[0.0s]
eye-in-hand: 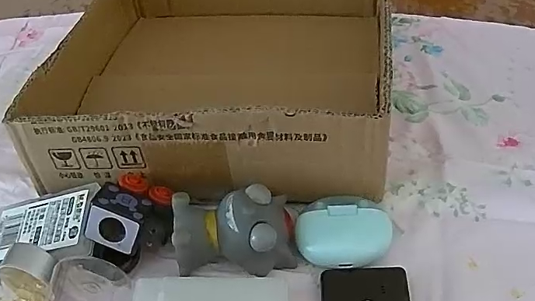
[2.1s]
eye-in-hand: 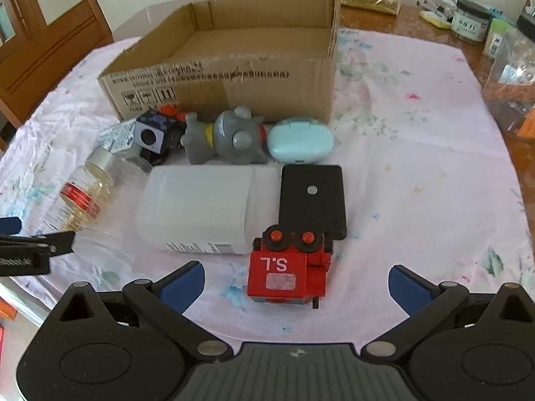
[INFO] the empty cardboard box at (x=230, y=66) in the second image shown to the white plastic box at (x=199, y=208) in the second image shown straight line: 0.13 m.
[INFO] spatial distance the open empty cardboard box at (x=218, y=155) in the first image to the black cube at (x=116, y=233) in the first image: 0.08 m.
